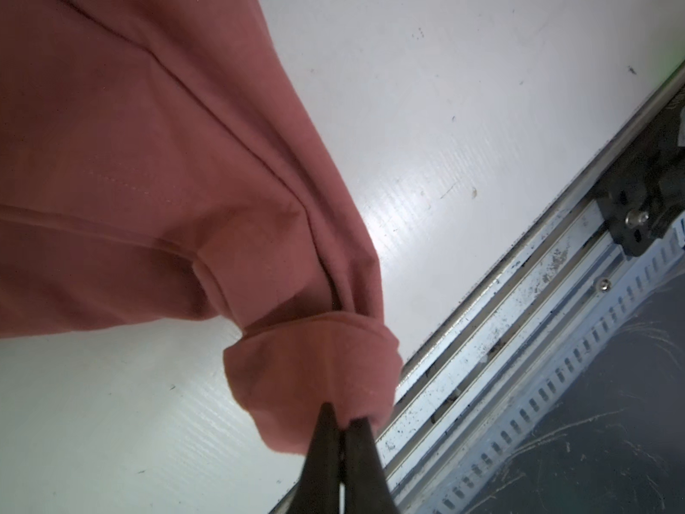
Range to pixel (381, 95)? Round it.
Somewhere near 6 in.
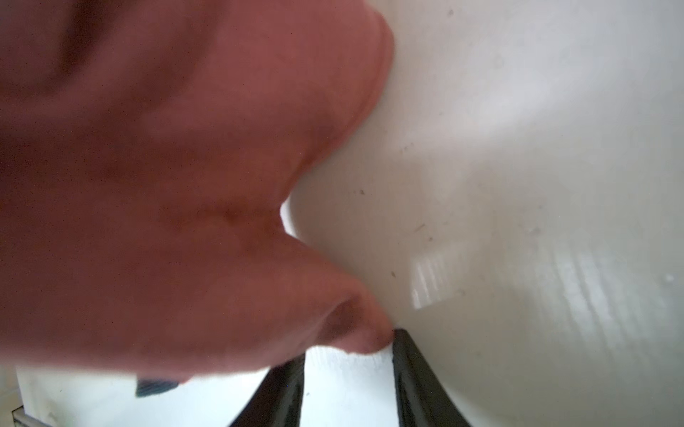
Range to pixel (334, 250)? Round it.
Somewhere near 4 in.
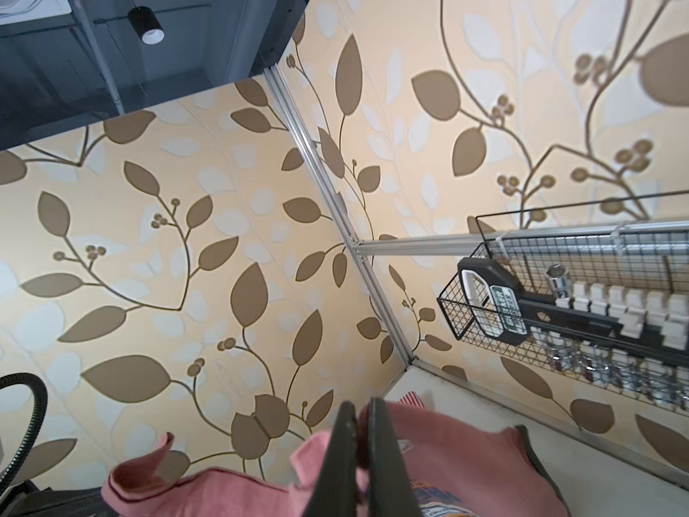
Range to pixel (127, 319)? Round it.
Somewhere near 26 in.
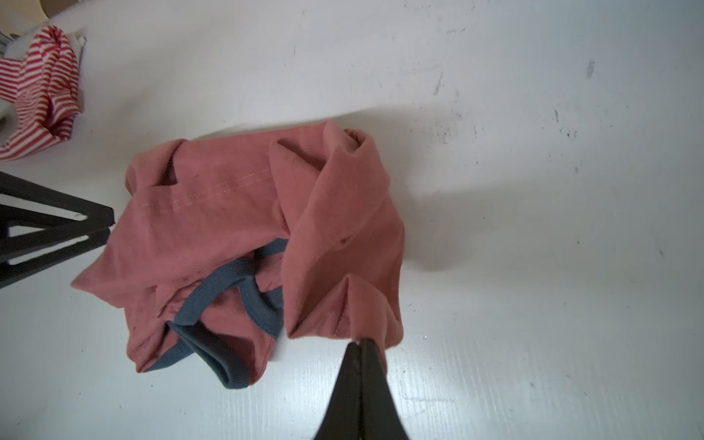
Range to pixel (100, 425)? Round it.
Somewhere near 11 in.
